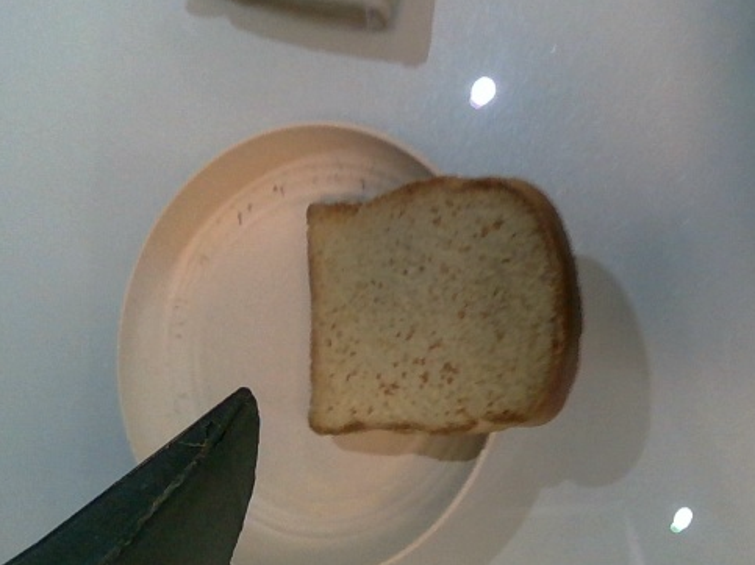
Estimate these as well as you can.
Relative to where the hand is now, is the plate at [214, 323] left or right? Return JSON.
Answer: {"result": "left"}
What's the forward offset of the plate from the fingertips along the tool axis in metres? Return JSON.
Answer: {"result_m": 0.209}
Project the fingertip-to-bread vector onto the approach axis: how long is it in metres? Return JSON.
Answer: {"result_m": 0.146}
Check whether the end effector's approach axis comes within 0.03 m of the bread. Return JSON.
Answer: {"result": false}
